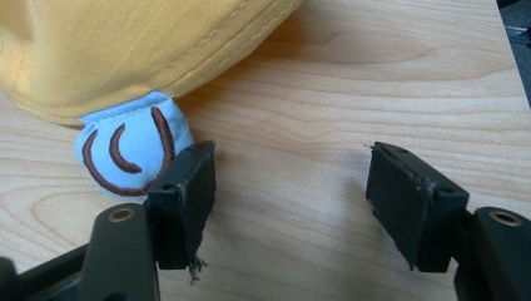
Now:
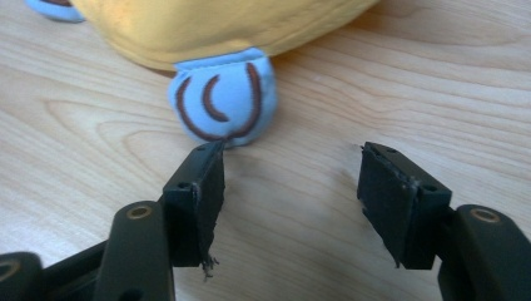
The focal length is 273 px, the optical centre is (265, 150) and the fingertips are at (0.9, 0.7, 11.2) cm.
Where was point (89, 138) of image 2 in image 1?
out of view
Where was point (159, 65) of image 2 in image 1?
[67, 121]
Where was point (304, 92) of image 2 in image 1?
[231, 127]
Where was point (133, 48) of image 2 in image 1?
[34, 106]
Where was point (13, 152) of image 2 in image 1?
out of view
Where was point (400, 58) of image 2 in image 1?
[324, 81]
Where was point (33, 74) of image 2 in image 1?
out of view
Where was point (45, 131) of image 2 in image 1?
out of view
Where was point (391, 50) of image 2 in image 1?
[314, 75]
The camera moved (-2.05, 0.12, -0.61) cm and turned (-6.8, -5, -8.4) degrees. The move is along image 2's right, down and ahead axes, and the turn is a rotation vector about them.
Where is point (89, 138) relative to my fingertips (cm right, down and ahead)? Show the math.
Same point in image 1: out of view, so can't triangulate
Depth by eye ~ 12.1 cm
Right of the camera = (x - centre x) * depth / focal length = (89 - 265) * 12.1 / 273 = -7.8 cm
Down from the camera = (y - centre y) * depth / focal length = (138 - 150) * 12.1 / 273 = -0.5 cm
Offset = (right, down, depth) - fingertips = (-7.8, -0.5, 12.1) - (0.9, 0.7, 11.2) = (-8.7, -1.2, 0.9) cm
Is that point where the fingertips would close? no
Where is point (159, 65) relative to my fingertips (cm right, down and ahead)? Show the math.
Same point in image 1: (67, 121)
Lens distortion: small
With the camera's turn undone = (67, 121) rotated by (6.8, 5, 8.4) degrees = (105, 64)
Parallax in x = 105 - 159 = -54 px
Pixels from centre = 105 - 265 = -160 px
Depth = (focal length * move right - pixels from centre * move ahead) / parallax = (273 * (-2.05) - (-160) * (-0.61)) / (-54) = (-559.65 - 97.6) / (-54) = -657.25 / (-54) = 12.2 cm
Right of the camera = (x - centre x) * depth / focal length = (159 - 265) * 12.2 / 273 = -4.7 cm
Down from the camera = (y - centre y) * depth / focal length = (65 - 150) * 12.2 / 273 = -3.8 cm
Offset = (right, down, depth) - fingertips = (-4.7, -3.8, 12.2) - (0.9, 0.7, 11.2) = (-5.6, -4.5, 1.0) cm
Is that point where the fingertips would close? no
